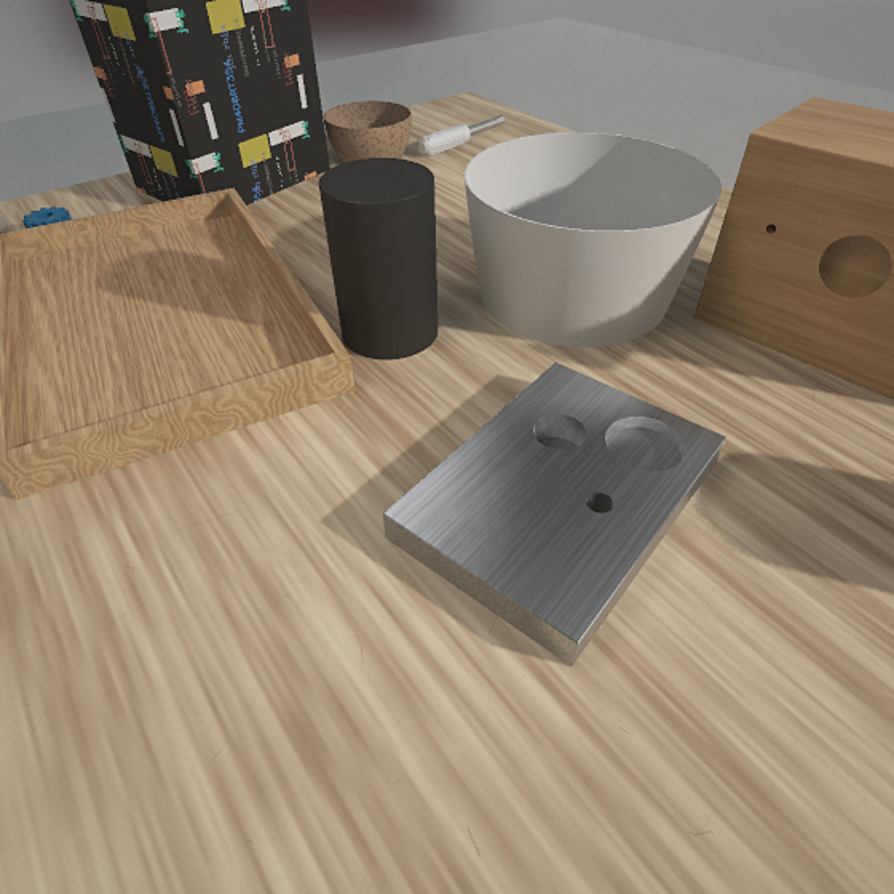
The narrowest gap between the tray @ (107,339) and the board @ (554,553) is 7.9 cm.
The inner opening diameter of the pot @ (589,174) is 13.7 cm.
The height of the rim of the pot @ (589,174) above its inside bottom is 7.2 cm.
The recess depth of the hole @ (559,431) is 1.5 cm.
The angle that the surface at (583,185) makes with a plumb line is 9°.
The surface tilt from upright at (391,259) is 0°.
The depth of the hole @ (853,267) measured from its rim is 1.0 cm.
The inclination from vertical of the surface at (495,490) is 90°.
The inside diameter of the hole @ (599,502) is 1.1 cm.
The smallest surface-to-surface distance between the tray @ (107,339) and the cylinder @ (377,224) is 1.0 cm.
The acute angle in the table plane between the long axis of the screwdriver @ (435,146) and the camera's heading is 46°.
